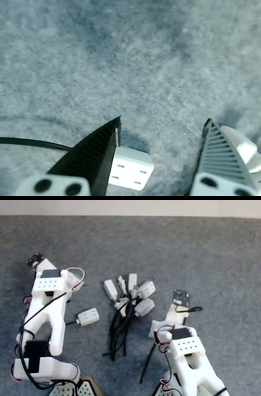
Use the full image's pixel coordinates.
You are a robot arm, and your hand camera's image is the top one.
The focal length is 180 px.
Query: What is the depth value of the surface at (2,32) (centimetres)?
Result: 16.5
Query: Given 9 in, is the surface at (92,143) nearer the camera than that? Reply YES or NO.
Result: YES
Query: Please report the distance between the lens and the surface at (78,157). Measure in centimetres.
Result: 9.3
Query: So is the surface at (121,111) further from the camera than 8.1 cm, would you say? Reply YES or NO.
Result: YES
